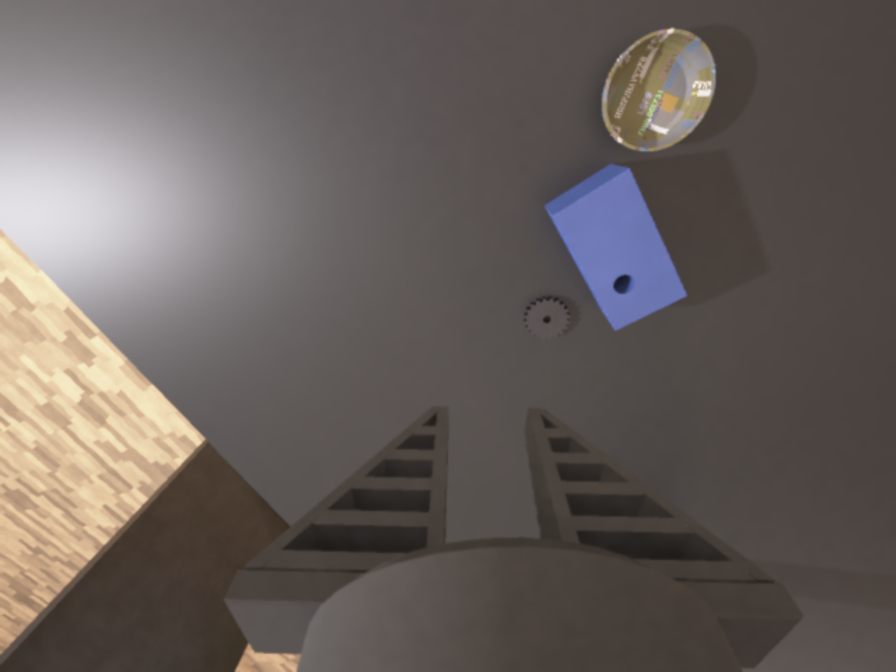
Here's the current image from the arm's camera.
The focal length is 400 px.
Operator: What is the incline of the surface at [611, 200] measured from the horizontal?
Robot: 0 degrees
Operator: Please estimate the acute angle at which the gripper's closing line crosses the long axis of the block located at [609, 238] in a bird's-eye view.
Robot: 56 degrees
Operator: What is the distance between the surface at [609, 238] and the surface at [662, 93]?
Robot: 11 centimetres
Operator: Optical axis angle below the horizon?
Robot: 63 degrees
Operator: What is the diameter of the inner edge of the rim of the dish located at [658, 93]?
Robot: 7 centimetres
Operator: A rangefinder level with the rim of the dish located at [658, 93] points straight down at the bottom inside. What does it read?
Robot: 2 centimetres
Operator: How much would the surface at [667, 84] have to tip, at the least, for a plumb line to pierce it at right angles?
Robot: 0 degrees
